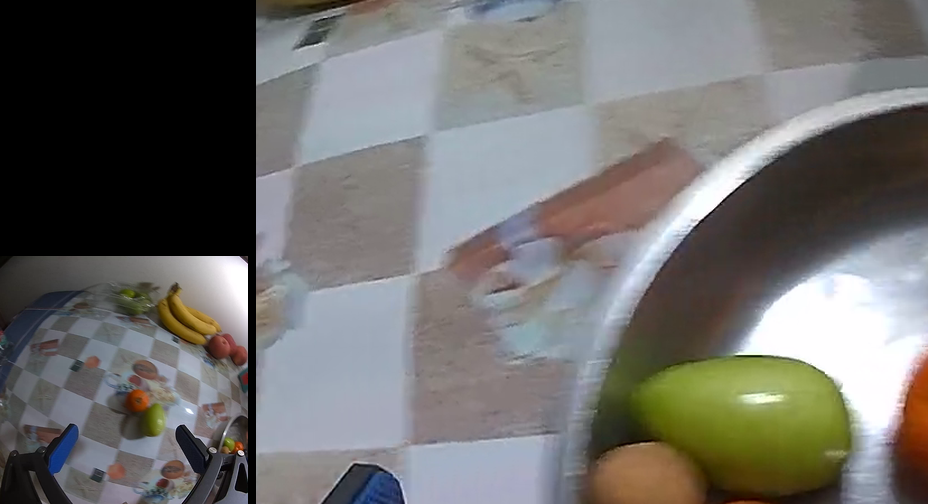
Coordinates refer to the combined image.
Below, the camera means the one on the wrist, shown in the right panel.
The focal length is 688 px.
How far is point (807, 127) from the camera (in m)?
0.197
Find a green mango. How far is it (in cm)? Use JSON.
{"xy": [748, 425], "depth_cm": 16.0}
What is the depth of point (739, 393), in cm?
16.4
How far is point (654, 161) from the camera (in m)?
0.239
